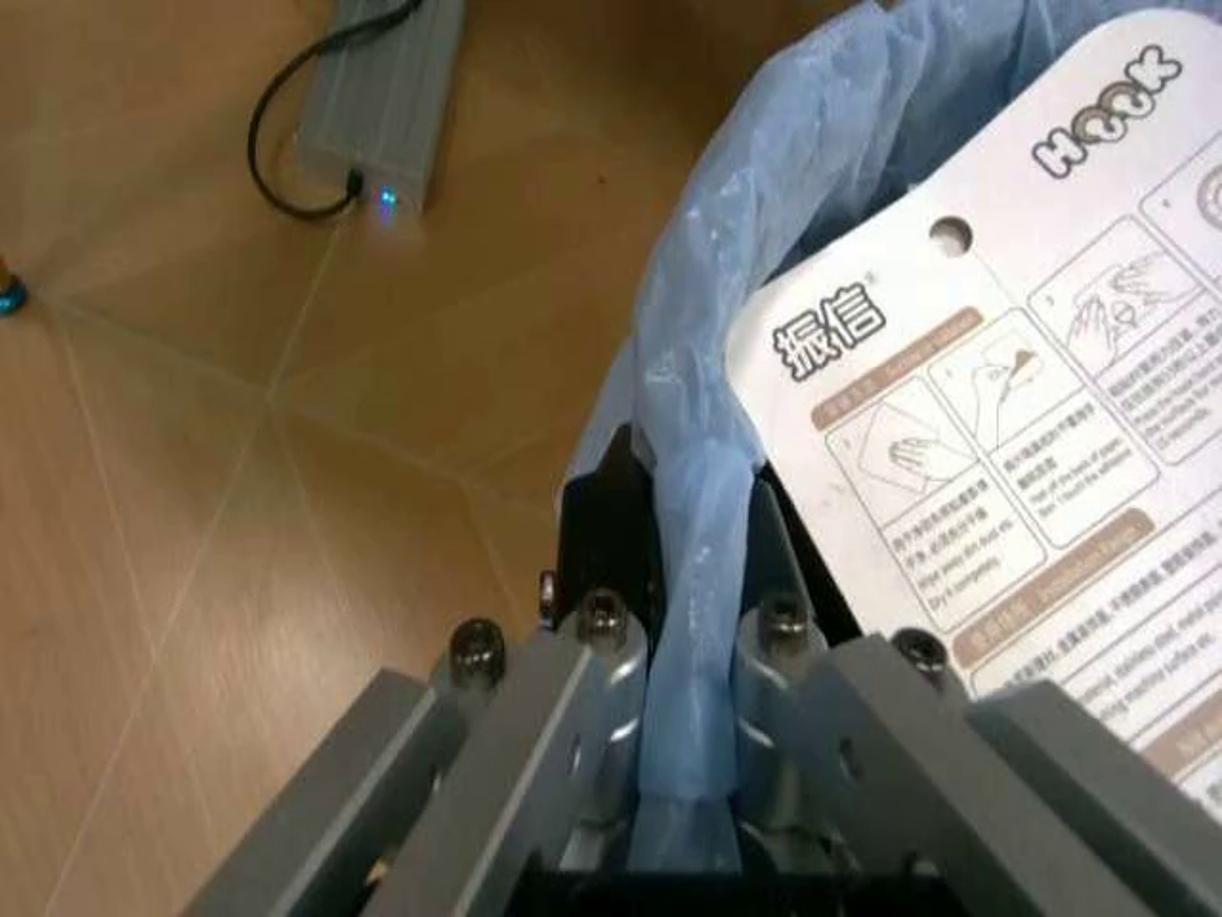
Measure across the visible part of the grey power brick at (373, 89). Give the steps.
Real span ≈ 13.8 cm
Edges: (316, 76), (446, 106)
Span in pixels = √((446 − 316)² + (106 − 76)²) = 133 px
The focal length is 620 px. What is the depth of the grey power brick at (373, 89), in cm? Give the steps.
Distance from the camera = focal length × real span / span in pixels = 620 × 13.8 / 133 = 64.3 cm
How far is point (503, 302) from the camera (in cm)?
70.1
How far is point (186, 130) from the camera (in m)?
0.654
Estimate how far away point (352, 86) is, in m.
0.677
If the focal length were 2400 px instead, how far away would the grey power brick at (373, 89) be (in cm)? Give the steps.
Distance from the camera = focal length × real span / span in pixels = 2400 × 13.8 / 133 = 249.0 cm
